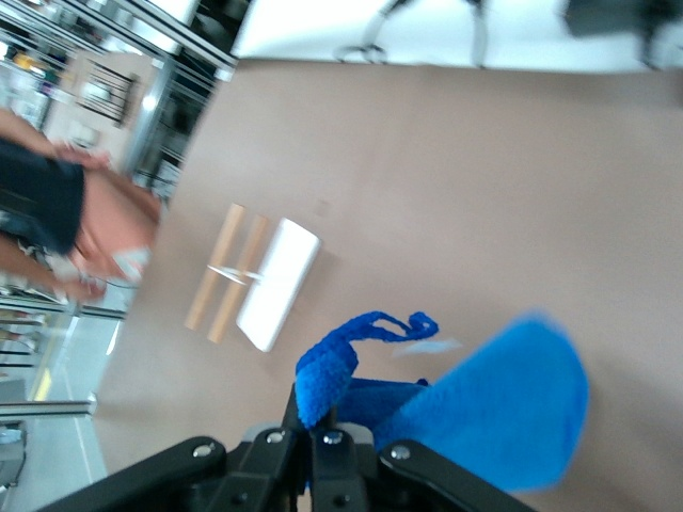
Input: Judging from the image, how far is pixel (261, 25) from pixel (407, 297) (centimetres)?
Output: 92.4 cm
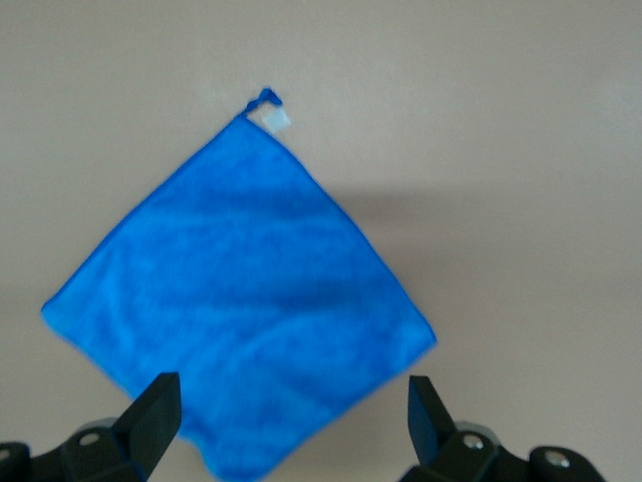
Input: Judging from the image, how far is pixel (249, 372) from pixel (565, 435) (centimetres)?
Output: 34.6 cm
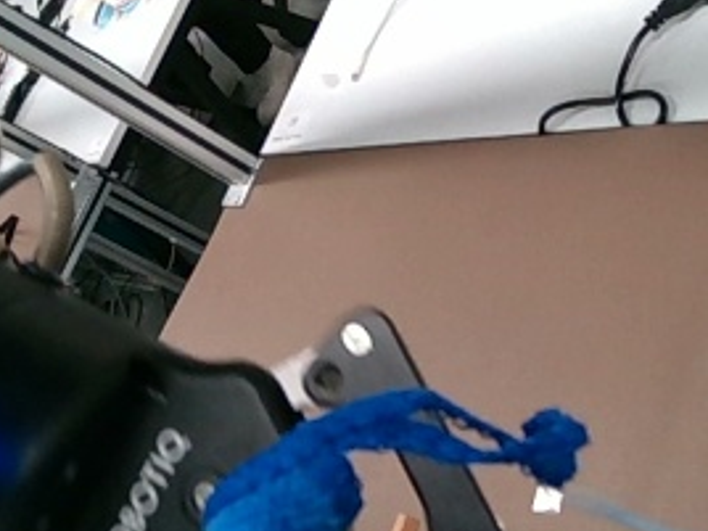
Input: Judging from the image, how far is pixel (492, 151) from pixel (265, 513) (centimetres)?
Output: 80.7 cm
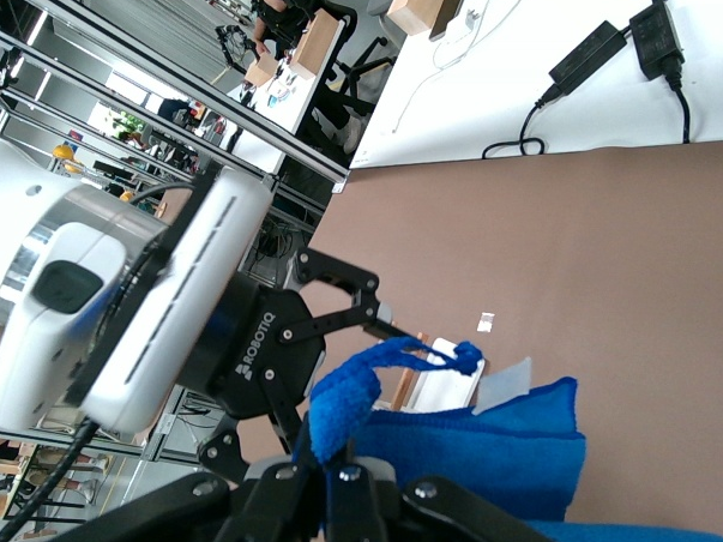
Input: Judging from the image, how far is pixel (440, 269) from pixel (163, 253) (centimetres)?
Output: 69.1 cm
